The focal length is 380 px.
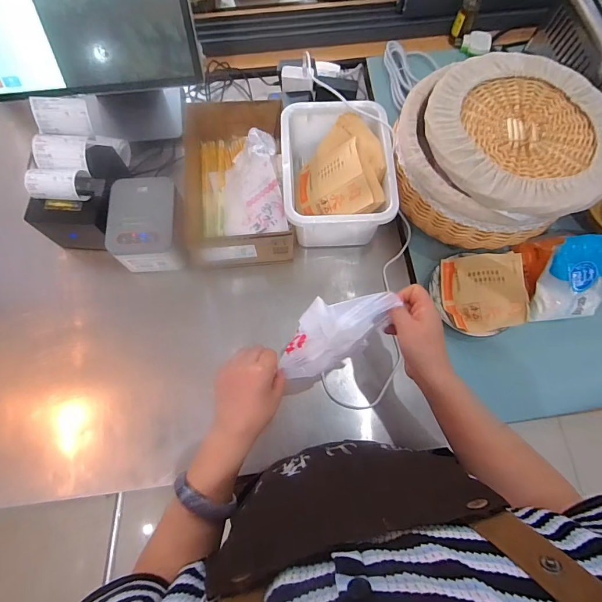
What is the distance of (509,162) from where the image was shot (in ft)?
1.889

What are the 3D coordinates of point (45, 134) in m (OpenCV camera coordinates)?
(-0.421, -0.274, 0.620)

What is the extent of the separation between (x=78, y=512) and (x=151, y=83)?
4.723 ft

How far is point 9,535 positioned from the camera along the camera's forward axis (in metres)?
1.273

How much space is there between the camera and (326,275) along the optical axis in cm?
68.5

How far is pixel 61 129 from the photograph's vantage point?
62.8 centimetres

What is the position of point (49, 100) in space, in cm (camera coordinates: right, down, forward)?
(-40.8, -32.5, 61.1)

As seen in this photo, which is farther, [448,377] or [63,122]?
[63,122]

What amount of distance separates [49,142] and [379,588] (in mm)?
738

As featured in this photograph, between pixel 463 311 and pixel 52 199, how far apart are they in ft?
2.339

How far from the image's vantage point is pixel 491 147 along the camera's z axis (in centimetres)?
58.0

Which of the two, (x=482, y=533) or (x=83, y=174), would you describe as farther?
(x=83, y=174)

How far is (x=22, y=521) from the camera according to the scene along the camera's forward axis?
1284 mm

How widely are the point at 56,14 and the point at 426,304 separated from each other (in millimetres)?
698

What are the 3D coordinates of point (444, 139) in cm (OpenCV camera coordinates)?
(21.3, -24.1, 56.0)

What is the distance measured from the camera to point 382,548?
24.9 cm

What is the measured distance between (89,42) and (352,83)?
1.480ft

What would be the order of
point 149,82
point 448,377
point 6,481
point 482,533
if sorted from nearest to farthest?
point 482,533 → point 448,377 → point 6,481 → point 149,82

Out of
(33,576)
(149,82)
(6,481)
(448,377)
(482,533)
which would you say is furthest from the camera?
(33,576)

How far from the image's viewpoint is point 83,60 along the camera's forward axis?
0.614 m

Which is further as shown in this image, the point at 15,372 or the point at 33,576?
the point at 33,576

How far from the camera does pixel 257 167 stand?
64.1cm

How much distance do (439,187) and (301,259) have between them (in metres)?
0.263
